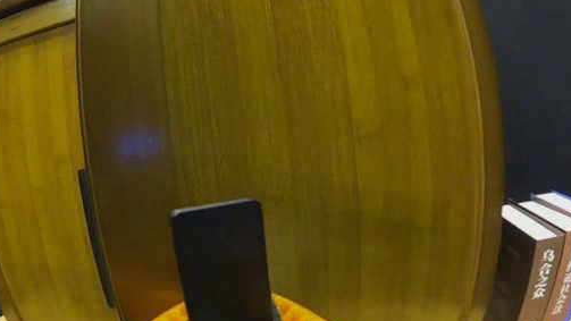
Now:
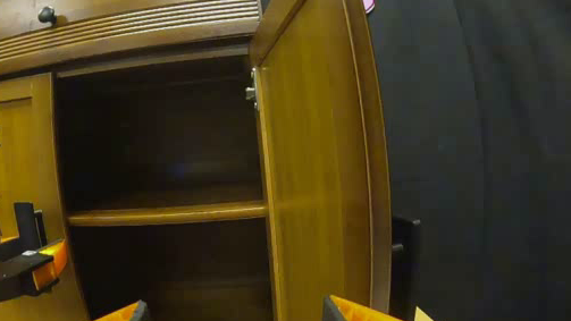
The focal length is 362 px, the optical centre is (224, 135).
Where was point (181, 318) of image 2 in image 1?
hidden
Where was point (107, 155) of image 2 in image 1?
hidden
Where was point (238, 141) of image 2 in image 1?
hidden
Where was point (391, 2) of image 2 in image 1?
out of view
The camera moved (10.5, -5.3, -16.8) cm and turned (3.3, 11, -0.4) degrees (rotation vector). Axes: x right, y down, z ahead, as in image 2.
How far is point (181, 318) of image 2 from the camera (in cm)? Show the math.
Same point in image 1: hidden, so can't triangulate
Estimated depth ≈ 66.6 cm
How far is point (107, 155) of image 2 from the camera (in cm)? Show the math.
Same point in image 1: hidden, so can't triangulate
Estimated depth ≈ 82.5 cm
